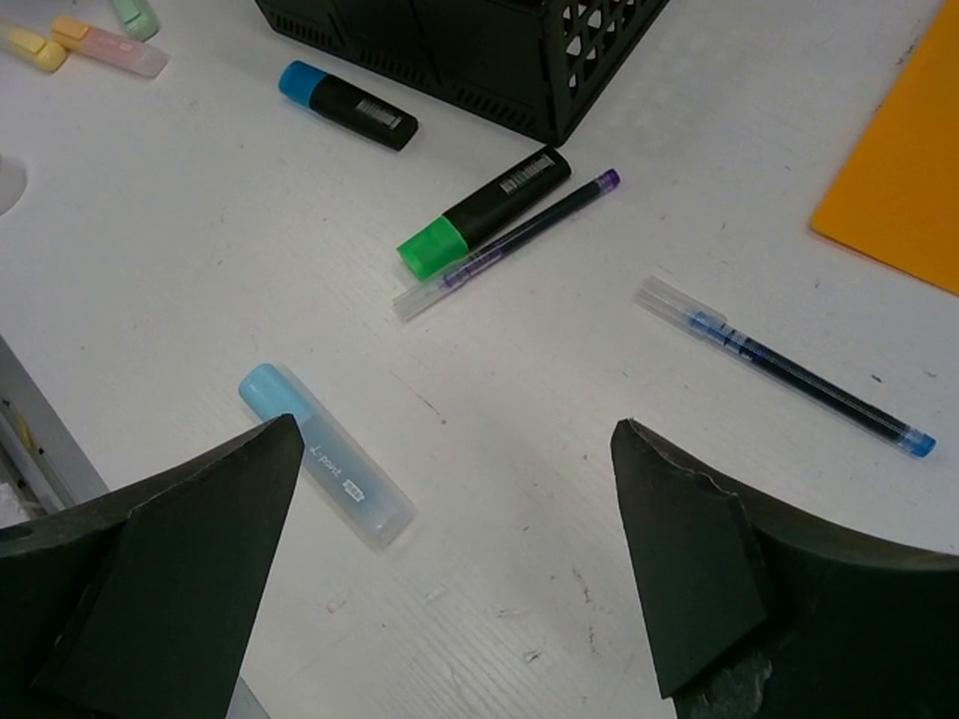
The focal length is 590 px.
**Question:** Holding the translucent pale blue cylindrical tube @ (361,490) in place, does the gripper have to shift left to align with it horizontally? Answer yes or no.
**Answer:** Yes.

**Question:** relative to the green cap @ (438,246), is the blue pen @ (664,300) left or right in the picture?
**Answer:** Right.

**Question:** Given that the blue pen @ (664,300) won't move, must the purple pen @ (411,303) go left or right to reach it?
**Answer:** Right.

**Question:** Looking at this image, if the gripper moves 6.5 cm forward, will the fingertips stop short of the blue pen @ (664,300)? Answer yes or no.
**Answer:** Yes.

